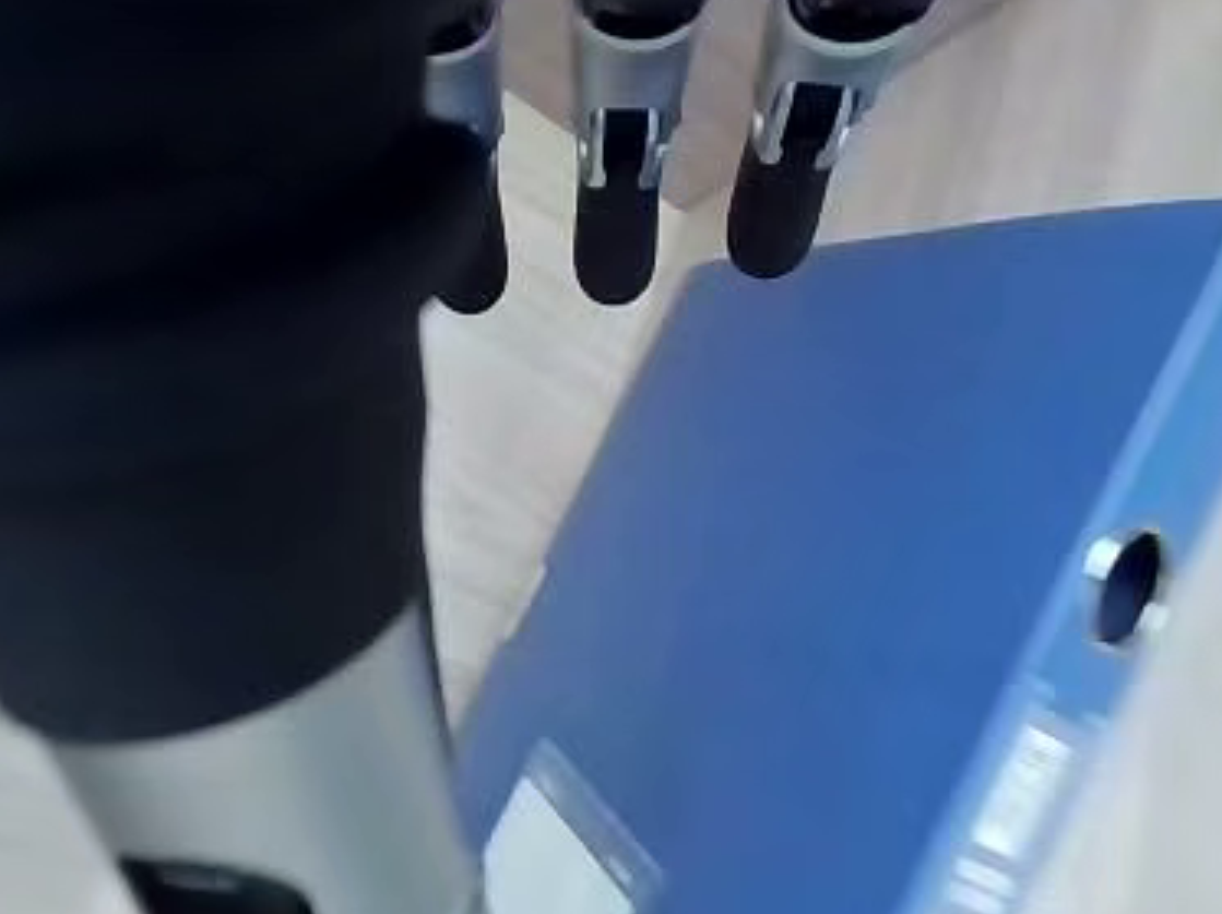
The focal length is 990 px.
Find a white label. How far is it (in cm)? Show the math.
Pixel: (1030, 784)
Opposite edges: (993, 854), (1052, 737)
Size in the image = sqrt((1052 - 993)^2 + (854 - 737)^2) = 131 px
Actual size ≈ 2.7 cm
Depth = focal length * actual size / size in the image = 990 * 2.7 / 131 = 20.4 cm
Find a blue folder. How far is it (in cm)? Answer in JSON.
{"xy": [787, 719], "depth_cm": 26.1}
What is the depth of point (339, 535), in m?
0.058
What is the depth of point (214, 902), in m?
0.063
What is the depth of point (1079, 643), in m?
0.207
